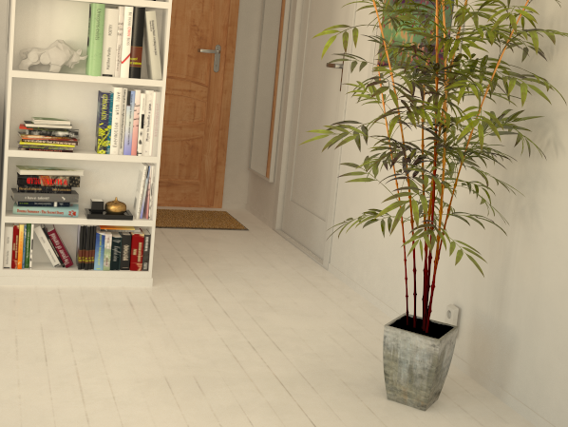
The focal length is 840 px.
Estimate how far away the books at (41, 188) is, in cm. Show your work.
Endpoints: (17, 188), (71, 190)
Physical size ~ 25.5 cm
Size in the image = sqrt((71 - 17)**2 + (190 - 188)**2) = 54 px
Distance = focal length * physical size / size in the image = 840 * 25.5 / 54 = 396.7 cm
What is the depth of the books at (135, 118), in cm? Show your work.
Endpoints: (137, 90), (134, 155)
Physical size ~ 31.0 cm
Size in the image = sqrt((137 - 134)**2 + (155 - 90)**2) = 65 px
Distance = focal length * physical size / size in the image = 840 * 31.0 / 65 = 400.6 cm
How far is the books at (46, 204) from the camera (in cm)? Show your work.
Endpoints: (14, 204), (71, 205)
Physical size ~ 27.1 cm
Size in the image = sqrt((71 - 14)**2 + (205 - 204)**2) = 57 px
Distance = focal length * physical size / size in the image = 840 * 27.1 / 57 = 399.4 cm
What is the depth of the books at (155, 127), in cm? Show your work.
Endpoints: (157, 91), (152, 155)
Physical size ~ 30.9 cm
Size in the image = sqrt((157 - 152)**2 + (155 - 91)**2) = 64 px
Distance = focal length * physical size / size in the image = 840 * 30.9 / 64 = 405.6 cm
